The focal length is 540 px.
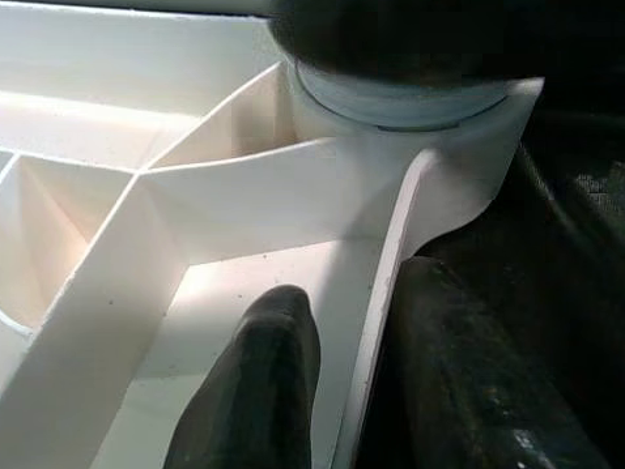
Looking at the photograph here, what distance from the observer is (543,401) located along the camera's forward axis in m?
0.061

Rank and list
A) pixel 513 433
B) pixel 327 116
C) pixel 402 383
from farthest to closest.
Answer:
pixel 327 116 → pixel 402 383 → pixel 513 433

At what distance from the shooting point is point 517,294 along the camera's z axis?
0.370 ft

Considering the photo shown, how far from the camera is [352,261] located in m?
0.134

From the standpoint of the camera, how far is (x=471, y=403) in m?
0.060

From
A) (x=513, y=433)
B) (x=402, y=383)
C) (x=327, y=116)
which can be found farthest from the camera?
(x=327, y=116)

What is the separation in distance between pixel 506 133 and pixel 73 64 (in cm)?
14.6

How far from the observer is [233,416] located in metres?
0.062

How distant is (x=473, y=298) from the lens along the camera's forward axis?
80 millimetres

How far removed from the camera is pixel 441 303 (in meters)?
0.077

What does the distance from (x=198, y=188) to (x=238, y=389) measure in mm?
68

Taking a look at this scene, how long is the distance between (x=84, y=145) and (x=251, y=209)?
0.086 meters

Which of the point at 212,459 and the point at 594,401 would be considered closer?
the point at 212,459

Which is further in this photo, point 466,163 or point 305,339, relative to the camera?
point 466,163

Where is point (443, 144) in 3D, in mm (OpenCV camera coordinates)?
(26, -18, 107)

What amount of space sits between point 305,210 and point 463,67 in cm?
5.5

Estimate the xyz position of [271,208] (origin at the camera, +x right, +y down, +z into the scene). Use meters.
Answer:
(-0.010, -0.006, 0.127)

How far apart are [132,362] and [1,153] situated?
65mm

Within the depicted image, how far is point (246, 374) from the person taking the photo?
67mm

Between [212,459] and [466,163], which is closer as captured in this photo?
[212,459]

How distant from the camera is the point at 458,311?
0.243 feet

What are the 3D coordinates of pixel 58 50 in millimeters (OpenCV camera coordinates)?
(-86, -62, 176)

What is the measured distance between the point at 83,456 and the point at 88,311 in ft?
0.102
